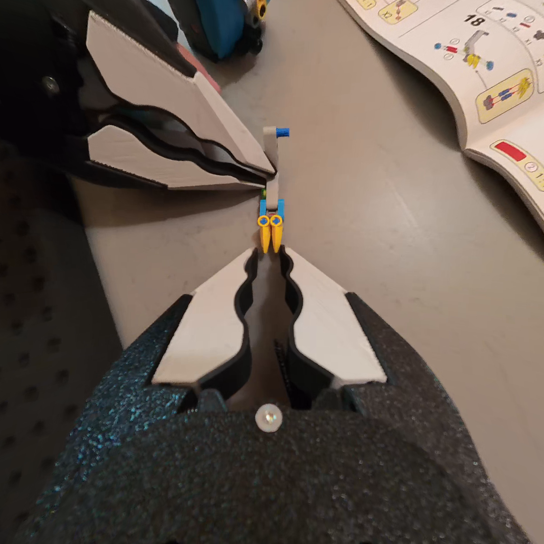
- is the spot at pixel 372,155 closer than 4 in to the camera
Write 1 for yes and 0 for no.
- 0
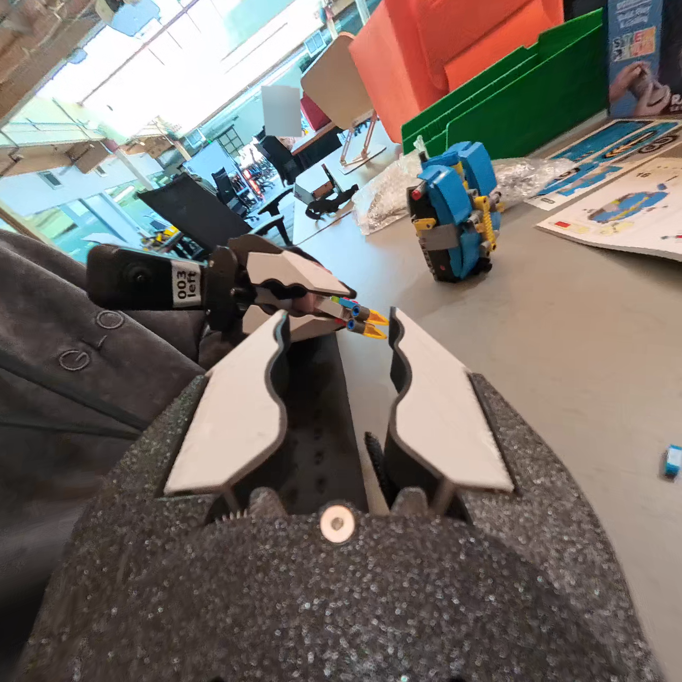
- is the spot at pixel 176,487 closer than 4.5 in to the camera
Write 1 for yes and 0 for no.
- 1
